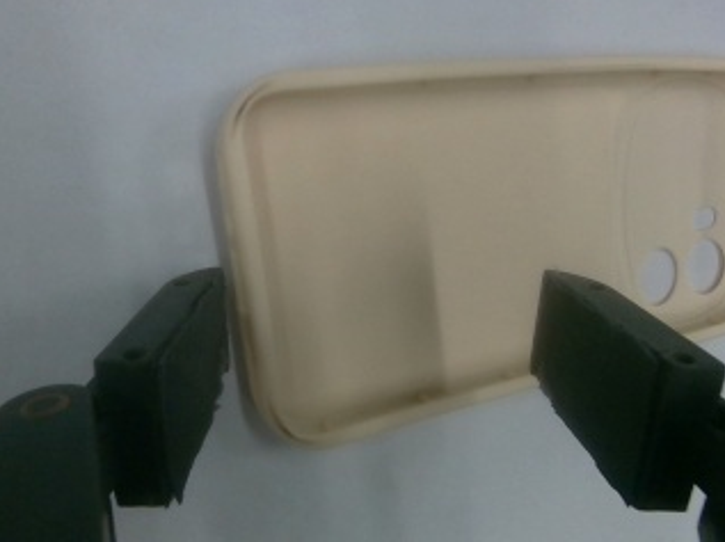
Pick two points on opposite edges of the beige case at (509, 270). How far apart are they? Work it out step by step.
Actual size ~ 8.5 cm
Edge pixels: (495, 64), (517, 388)
Size in the image = sqrt((517 - 495)**2 + (388 - 64)**2) = 325 px
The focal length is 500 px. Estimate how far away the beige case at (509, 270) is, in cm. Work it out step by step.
Distance from the camera = focal length * actual size / size in the image = 500 * 8.5 / 325 = 13.1 cm
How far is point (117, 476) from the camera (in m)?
0.064
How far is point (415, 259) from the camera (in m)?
0.125
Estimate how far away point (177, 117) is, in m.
0.103
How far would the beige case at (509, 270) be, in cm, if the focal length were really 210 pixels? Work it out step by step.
Distance from the camera = focal length * actual size / size in the image = 210 * 8.5 / 325 = 5.5 cm
